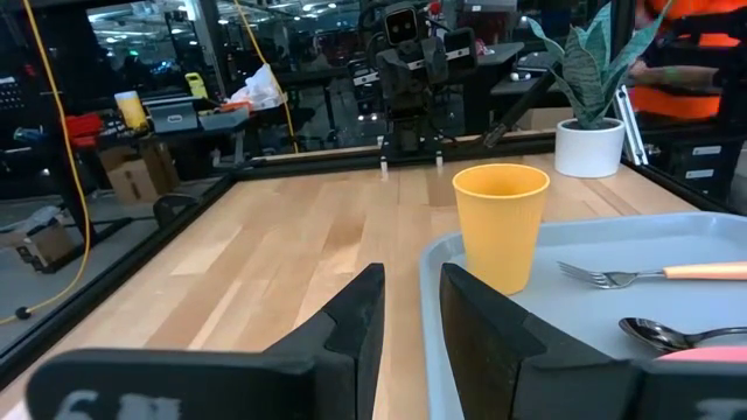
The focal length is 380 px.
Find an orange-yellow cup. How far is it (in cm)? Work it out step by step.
Position in the image: (511, 223)
Edges: (459, 218), (536, 234)
Apparent size = √((536 − 459)² + (234 − 218)²) = 79 px
Actual size ≈ 7.1 cm
Distance = focal length × actual size / apparent size = 380 × 7.1 / 79 = 34.2 cm
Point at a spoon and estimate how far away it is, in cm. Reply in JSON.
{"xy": [665, 338], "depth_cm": 29.2}
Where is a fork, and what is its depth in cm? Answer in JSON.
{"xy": [721, 270], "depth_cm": 35.3}
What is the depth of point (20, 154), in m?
2.412
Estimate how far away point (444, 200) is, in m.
0.609
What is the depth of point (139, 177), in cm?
314.0
